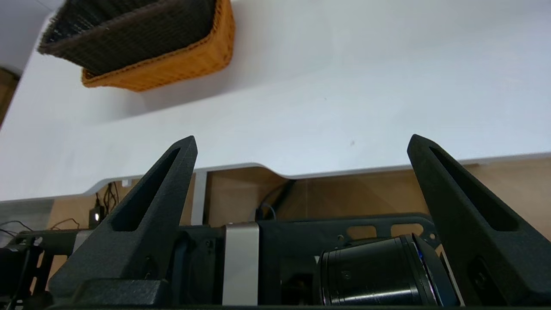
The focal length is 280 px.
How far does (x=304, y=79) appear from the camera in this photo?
1.296ft

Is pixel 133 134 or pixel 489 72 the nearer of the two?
pixel 489 72

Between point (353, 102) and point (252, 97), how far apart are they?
14.3cm

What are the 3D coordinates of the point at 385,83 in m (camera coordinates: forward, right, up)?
(0.354, 0.177, 0.106)

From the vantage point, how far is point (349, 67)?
377mm

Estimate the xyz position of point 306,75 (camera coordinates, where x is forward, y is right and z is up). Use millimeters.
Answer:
(396, 80, 127)

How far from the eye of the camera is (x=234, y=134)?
1.311 feet

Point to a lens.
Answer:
[379, 276]

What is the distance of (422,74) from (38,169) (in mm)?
660

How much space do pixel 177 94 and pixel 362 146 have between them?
304mm

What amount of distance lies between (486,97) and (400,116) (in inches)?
3.76

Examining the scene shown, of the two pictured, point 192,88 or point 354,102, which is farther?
point 192,88

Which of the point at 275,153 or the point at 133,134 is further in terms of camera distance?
the point at 133,134

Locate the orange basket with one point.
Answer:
[172, 64]

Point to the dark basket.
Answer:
(125, 34)

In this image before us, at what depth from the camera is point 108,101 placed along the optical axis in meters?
0.515

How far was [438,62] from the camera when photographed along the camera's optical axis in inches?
13.38

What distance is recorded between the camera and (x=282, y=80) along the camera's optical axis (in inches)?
16.02

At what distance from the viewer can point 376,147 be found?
1.093 feet

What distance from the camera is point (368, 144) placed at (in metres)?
0.337
